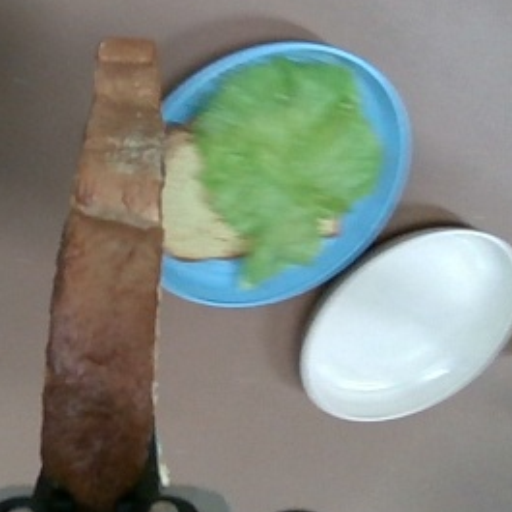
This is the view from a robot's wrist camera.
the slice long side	91mm
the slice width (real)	17mm
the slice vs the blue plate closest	the slice
